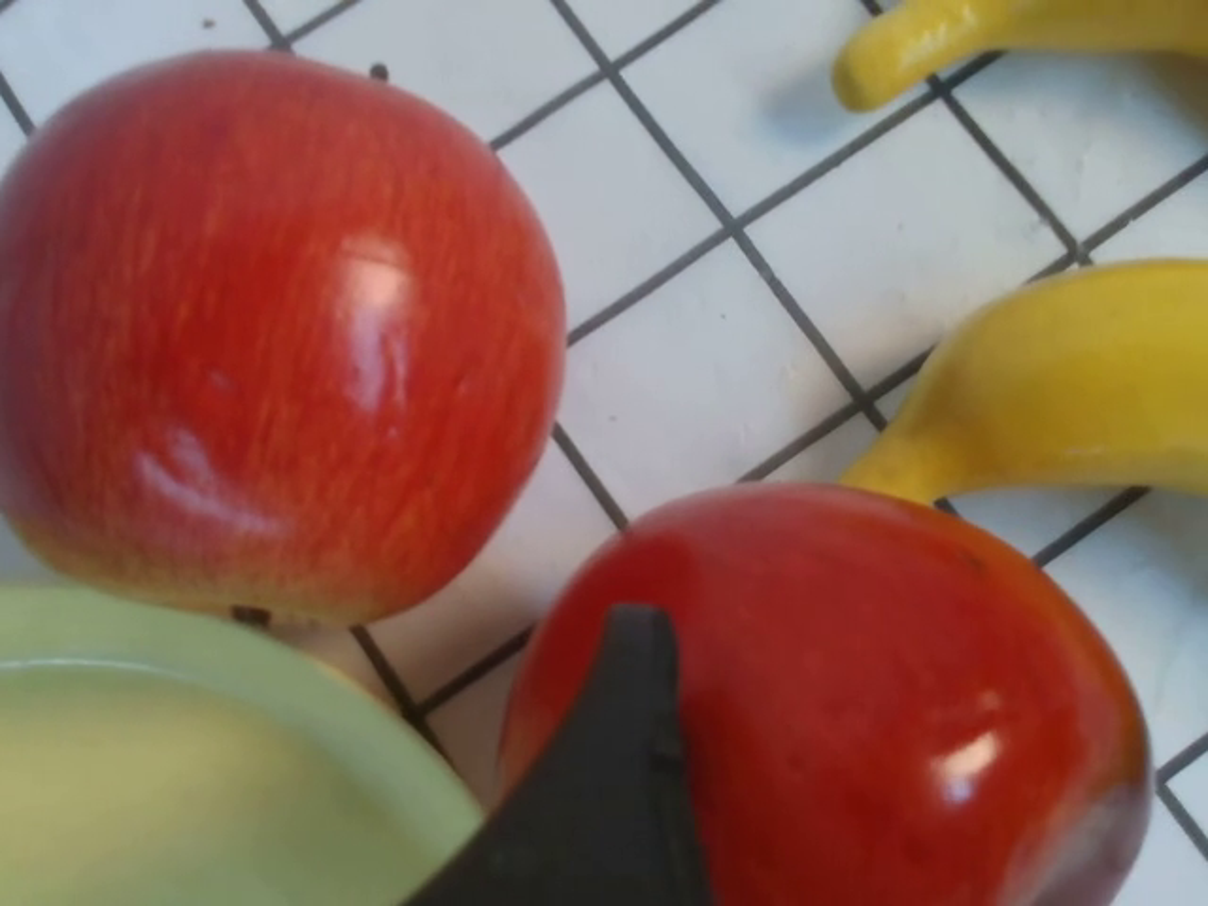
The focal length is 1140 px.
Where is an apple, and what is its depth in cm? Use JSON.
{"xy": [284, 312], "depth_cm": 13.0}
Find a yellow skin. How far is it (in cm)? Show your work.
Location: (1071, 382)
Endpoints: (1021, 290), (1027, 484)
Apparent size = sqrt((1027 - 1021)**2 + (484 - 290)**2) = 194 px
True size ~ 2.8 cm
Depth = focal length * true size / apparent size = 1140 * 2.8 / 194 = 16.5 cm
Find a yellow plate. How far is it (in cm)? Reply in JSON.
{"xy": [185, 763], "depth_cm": 18.7}
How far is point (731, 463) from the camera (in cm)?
19.7
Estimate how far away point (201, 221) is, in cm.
12.8
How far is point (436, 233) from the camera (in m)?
0.142
